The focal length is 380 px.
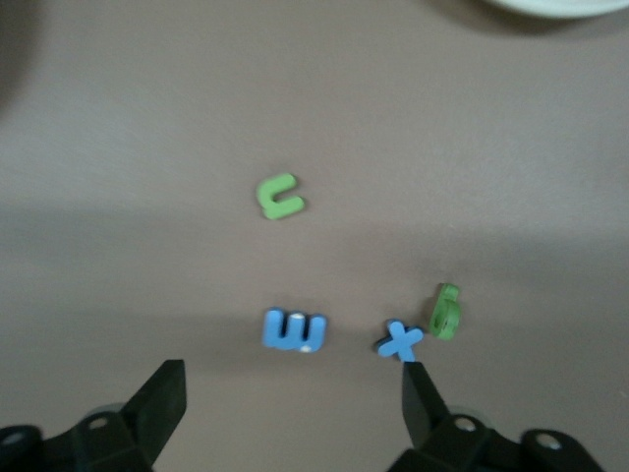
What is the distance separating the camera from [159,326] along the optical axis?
0.242m

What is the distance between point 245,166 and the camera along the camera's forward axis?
23.2 cm

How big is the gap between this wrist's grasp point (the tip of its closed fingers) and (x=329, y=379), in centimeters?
9.0

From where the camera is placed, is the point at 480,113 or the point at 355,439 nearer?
the point at 480,113

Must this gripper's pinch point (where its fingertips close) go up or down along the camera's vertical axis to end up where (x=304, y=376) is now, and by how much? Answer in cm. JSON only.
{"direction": "down", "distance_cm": 2.6}

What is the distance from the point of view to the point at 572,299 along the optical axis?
245 mm

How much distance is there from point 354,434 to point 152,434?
0.541 feet

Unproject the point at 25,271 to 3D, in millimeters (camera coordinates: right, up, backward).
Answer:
(-183, -20, -236)

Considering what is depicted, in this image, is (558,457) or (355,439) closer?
(558,457)

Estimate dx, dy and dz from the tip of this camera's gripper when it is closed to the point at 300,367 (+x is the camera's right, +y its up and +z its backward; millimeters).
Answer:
(-1, -20, -82)

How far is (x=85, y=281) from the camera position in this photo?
23.7cm

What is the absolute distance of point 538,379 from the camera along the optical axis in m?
0.250

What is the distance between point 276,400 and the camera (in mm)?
248

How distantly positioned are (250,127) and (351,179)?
0.069 m

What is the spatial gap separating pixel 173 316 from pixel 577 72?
292 millimetres

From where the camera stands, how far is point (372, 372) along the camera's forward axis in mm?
248

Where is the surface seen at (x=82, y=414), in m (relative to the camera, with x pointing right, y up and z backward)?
(-0.154, -0.114, -0.246)

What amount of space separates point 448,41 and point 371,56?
1.88 inches

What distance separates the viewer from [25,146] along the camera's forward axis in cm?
22.8

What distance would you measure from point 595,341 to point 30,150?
0.376m

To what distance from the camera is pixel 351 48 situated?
0.743 feet

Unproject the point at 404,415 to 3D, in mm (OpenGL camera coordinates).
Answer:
(34, -68, -147)

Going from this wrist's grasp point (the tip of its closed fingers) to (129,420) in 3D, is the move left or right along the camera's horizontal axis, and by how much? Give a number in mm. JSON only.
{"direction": "left", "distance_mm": 47}

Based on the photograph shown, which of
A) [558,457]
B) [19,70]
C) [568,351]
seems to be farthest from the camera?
[568,351]

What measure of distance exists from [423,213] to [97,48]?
0.718ft

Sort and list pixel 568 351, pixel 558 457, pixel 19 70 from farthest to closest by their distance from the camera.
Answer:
pixel 568 351
pixel 19 70
pixel 558 457

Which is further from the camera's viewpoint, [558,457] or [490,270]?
[490,270]
